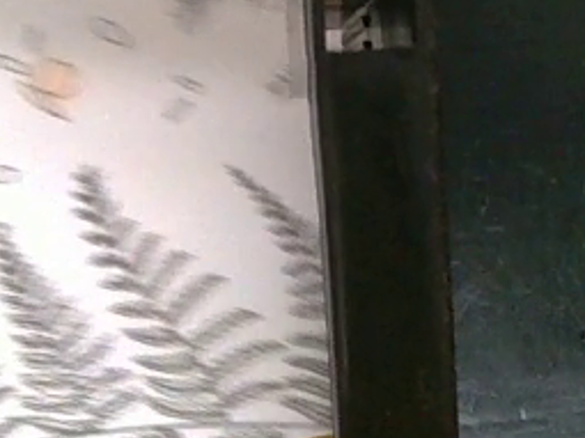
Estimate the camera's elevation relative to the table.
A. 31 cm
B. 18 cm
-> B.
